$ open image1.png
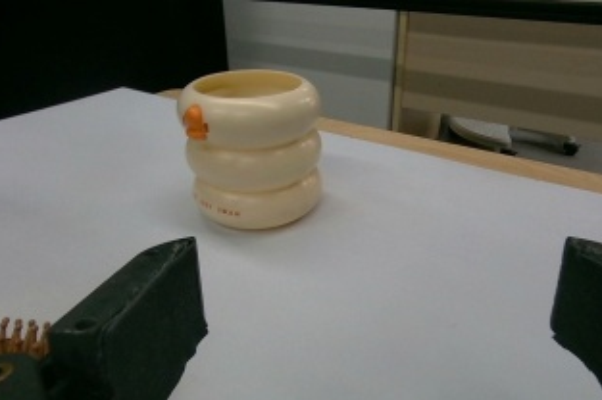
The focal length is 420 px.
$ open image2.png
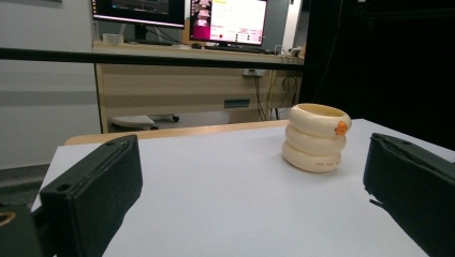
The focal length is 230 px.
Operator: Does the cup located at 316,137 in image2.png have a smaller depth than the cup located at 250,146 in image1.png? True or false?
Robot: False
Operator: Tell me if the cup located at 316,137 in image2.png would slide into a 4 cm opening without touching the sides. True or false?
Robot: False
